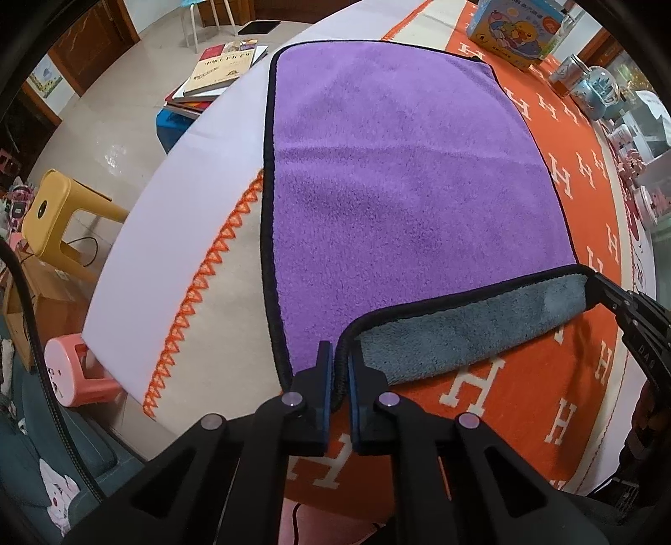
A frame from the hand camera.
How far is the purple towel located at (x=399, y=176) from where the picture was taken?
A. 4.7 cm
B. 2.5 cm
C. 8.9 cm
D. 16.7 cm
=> D
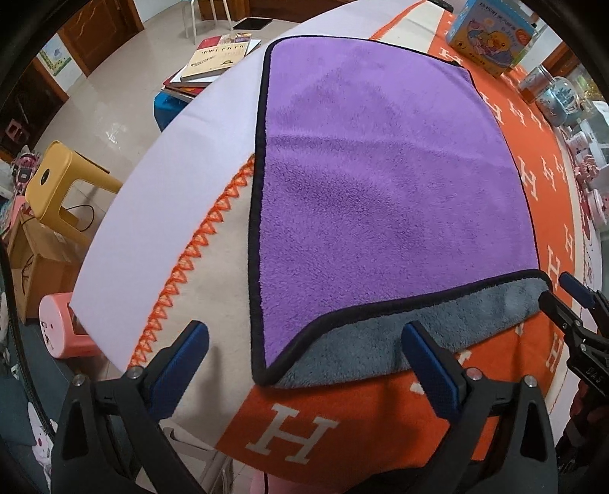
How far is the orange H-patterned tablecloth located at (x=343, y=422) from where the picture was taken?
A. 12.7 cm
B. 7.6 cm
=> A
